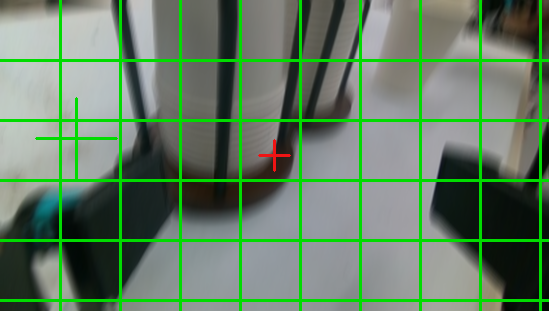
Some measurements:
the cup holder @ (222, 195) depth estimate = 16 cm
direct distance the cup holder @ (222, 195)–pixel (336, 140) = 11 cm
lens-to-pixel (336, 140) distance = 23 cm
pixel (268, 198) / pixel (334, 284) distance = 6 cm
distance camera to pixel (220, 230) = 16 cm
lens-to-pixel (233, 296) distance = 13 cm
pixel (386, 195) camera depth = 19 cm
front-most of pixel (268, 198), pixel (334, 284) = pixel (334, 284)
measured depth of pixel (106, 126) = 21 cm
